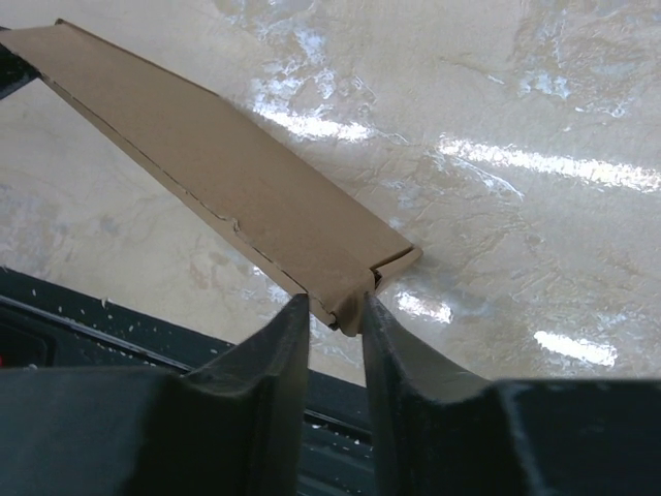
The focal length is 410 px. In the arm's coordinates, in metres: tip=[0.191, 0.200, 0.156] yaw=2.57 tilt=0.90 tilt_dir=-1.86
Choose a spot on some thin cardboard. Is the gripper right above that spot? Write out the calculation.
Thin cardboard: pixel (304, 231)
Spot straight below the gripper: (335, 303)
Offset right in the picture ≈ -0.019 m
Offset up in the picture ≈ 0.027 m
Picture right, in the arm's axes = (cos(yaw), sin(yaw)) = (cos(2.57), sin(2.57)) = (-0.841, 0.541)
Picture up, in the arm's axes = (-sin(yaw), cos(yaw)) = (-0.541, -0.841)
Move = offset right · picture right + offset up · picture up = -0.019 · (-0.841, 0.541) + 0.027 · (-0.541, -0.841) = (0.001, -0.033) m
Target = tip + move = (0.191, 0.200) + (0.001, -0.033) = (0.192, 0.167) m
Distance to move = √(0.001² + (-0.033)²) = 0.033 m
Lined up (within 0.02 m)? 0.033 ≥ 0.02, so no
